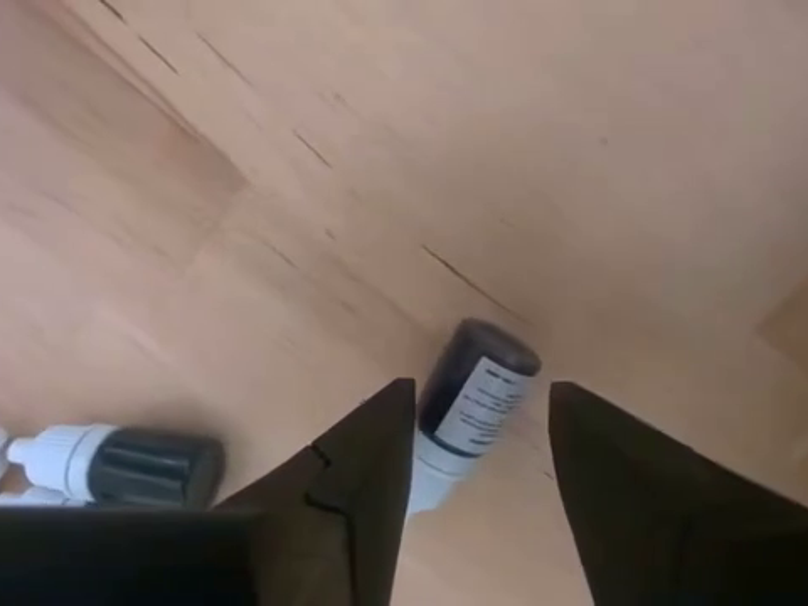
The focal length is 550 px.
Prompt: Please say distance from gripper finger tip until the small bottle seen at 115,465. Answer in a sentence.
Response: From the fingertips, the distance to the small bottle seen at 115,465 comes to 8.5 cm.

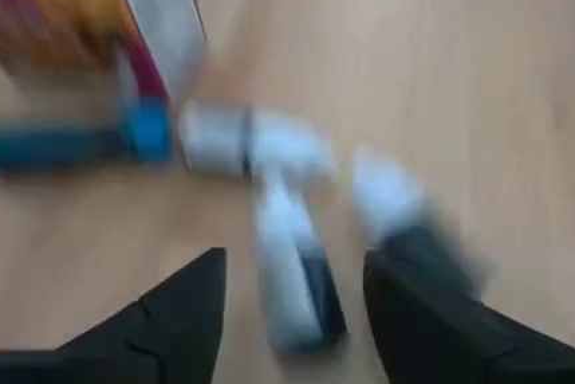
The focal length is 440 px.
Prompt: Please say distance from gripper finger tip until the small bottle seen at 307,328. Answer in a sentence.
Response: From the fingertips, the distance to the small bottle seen at 307,328 comes to 1.6 cm.

